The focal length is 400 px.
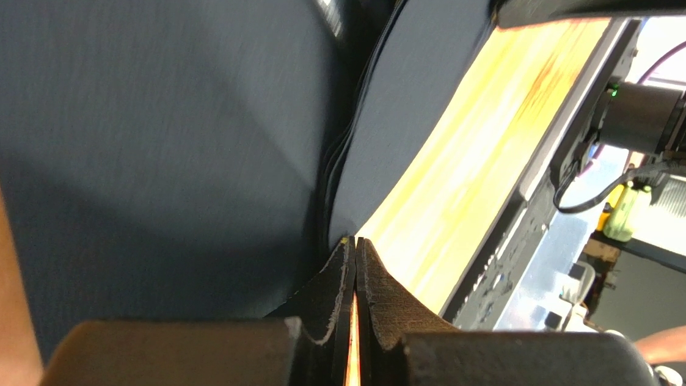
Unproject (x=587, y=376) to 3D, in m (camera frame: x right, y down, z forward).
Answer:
(0.019, 0.014, 0.030)

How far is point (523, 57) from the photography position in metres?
0.223

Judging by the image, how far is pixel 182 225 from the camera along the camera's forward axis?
9.7cm

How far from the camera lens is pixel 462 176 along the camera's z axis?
8.54 inches

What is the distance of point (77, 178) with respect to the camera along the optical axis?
0.251 feet

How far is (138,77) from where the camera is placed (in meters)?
0.078

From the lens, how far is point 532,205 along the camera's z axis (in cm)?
35.1

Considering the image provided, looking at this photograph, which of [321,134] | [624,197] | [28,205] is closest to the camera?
[28,205]

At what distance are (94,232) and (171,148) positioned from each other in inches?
0.91

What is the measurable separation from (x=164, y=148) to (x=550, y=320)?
84.1 centimetres

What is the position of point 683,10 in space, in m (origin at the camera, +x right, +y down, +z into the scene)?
(0.127, -0.068, 0.143)

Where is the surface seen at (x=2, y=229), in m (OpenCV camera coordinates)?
(-0.060, 0.007, 0.071)

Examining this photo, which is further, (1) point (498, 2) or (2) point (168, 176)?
(1) point (498, 2)

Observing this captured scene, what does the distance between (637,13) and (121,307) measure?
203mm

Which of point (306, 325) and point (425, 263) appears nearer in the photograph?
point (306, 325)

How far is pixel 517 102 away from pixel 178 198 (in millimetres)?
214

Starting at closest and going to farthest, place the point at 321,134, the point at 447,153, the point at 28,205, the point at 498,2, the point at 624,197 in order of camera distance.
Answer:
the point at 28,205
the point at 321,134
the point at 498,2
the point at 447,153
the point at 624,197

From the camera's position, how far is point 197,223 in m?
0.100

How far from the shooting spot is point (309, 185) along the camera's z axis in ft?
0.410

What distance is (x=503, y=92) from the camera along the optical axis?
21.8 cm

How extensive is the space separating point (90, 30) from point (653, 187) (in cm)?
462.8

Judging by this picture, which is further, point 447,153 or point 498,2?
point 447,153

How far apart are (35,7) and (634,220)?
449.4 centimetres
